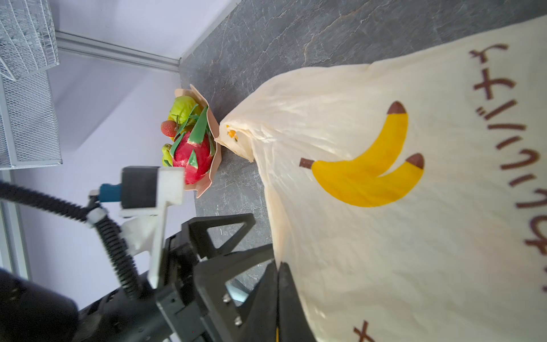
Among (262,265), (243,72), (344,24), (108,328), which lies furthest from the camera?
(262,265)

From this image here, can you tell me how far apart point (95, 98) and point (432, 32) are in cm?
73.1

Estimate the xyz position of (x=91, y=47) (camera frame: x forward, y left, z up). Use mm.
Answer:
(497, 481, 285)

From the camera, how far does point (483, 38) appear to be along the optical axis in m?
0.156

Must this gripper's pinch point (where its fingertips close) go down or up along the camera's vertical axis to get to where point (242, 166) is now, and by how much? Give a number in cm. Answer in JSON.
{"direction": "up", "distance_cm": 4.6}

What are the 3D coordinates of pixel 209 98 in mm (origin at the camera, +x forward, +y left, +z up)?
(495, 171, 161)

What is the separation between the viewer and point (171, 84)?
655mm

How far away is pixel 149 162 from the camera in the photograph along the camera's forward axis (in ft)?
2.030

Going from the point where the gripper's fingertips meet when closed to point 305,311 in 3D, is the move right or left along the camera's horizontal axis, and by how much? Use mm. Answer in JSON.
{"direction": "right", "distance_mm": 29}

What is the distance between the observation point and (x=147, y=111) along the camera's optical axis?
2.007 ft

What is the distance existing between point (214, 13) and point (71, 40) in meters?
0.367

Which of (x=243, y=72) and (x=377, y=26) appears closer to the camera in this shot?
(x=377, y=26)

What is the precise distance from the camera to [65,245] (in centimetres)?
48.4

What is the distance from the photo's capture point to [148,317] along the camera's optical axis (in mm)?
149

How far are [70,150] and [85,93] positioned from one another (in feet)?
0.476

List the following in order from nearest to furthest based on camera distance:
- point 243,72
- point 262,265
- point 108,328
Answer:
point 108,328, point 243,72, point 262,265

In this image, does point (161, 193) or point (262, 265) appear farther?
point (262, 265)

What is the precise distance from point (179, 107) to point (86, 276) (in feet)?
1.648

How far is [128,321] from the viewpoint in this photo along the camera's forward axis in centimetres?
14.7

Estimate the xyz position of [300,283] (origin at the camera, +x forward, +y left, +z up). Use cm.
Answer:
(19.1, -2.5, -11.0)

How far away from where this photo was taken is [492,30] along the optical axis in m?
0.154

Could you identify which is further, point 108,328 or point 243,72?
point 243,72

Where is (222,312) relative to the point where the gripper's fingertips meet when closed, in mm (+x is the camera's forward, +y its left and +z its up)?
(42, 37, -48)

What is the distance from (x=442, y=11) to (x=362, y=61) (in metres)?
0.075

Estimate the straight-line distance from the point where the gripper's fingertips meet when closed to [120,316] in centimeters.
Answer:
14.4

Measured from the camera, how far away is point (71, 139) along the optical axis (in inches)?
19.52
